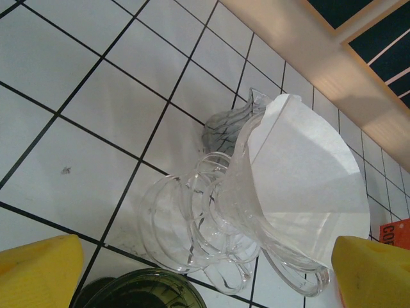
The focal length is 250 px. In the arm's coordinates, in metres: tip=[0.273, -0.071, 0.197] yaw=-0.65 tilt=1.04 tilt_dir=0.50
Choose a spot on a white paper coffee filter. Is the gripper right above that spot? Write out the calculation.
White paper coffee filter: pixel (307, 166)
Going straight down, the gripper lands at: (91, 264)
Offset right in the picture ≈ 0.101 m
Offset up in the picture ≈ 0.062 m
Picture right, in the arm's axes = (cos(yaw), sin(yaw)) = (cos(-0.65), sin(-0.65)) = (0.796, -0.605)
Picture up, in the arm's axes = (-sin(yaw), cos(yaw)) = (0.605, 0.796)
Move = offset right * picture right + offset up * picture up = 0.101 * (0.796, -0.605) + 0.062 * (0.605, 0.796) = (0.118, -0.012) m
New position = tip + move = (0.273, -0.071) + (0.118, -0.012) = (0.391, -0.083) m
Distance to move = sqrt(0.118^2 + (-0.012)^2) = 0.119 m
Lined up (within 0.02 m)? 0.119 >= 0.02, so no
